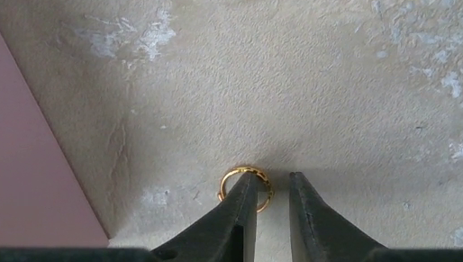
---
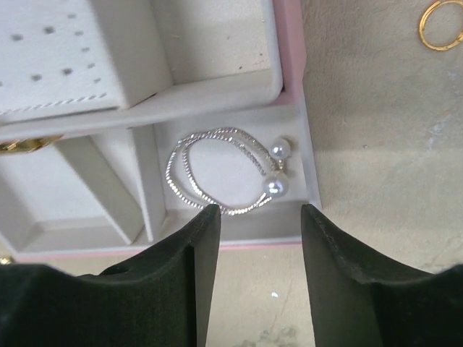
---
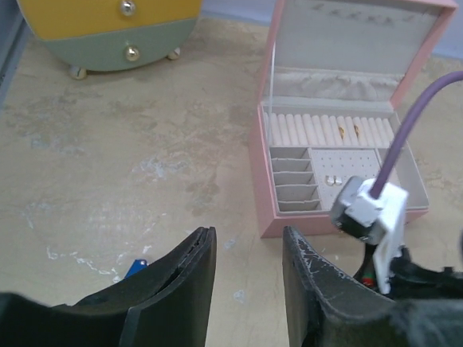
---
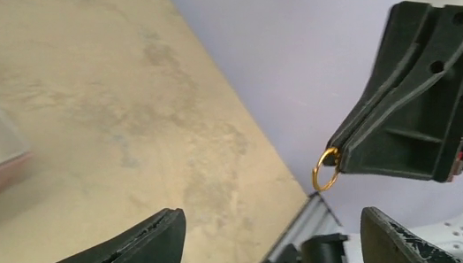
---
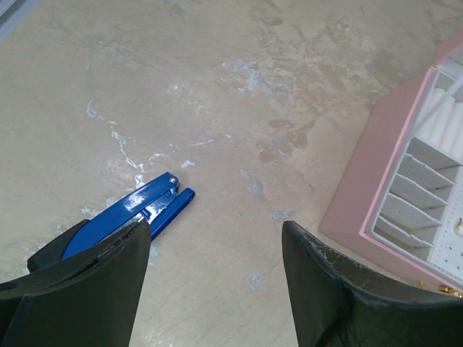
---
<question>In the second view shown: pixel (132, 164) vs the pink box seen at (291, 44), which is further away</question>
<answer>pixel (132, 164)</answer>
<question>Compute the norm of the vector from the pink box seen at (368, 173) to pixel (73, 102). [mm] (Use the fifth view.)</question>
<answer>289 millimeters</answer>
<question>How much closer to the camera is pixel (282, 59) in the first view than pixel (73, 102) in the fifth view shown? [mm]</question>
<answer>165 millimeters</answer>
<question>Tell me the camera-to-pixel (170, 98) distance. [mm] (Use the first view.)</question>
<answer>146 millimeters</answer>
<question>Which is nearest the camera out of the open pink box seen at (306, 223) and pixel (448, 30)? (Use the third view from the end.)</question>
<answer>the open pink box seen at (306, 223)</answer>
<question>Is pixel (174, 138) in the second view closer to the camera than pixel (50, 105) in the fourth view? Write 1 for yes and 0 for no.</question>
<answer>1</answer>
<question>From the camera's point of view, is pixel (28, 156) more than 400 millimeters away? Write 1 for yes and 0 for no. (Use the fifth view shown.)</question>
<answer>0</answer>
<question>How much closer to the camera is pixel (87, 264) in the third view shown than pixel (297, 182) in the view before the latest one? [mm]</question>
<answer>424 millimeters</answer>
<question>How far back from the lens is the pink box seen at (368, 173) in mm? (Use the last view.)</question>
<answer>284 millimeters</answer>
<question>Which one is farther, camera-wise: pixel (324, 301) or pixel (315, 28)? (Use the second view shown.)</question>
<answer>pixel (315, 28)</answer>
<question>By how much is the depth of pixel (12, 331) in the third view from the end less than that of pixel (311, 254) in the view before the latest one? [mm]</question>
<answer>494 millimeters</answer>
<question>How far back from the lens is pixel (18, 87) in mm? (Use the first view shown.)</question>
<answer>149 millimeters</answer>
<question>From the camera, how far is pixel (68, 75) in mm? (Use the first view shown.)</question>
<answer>149 millimeters</answer>
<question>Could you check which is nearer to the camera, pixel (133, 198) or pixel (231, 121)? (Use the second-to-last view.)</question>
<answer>pixel (133, 198)</answer>
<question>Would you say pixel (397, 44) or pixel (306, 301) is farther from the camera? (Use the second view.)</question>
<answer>pixel (306, 301)</answer>
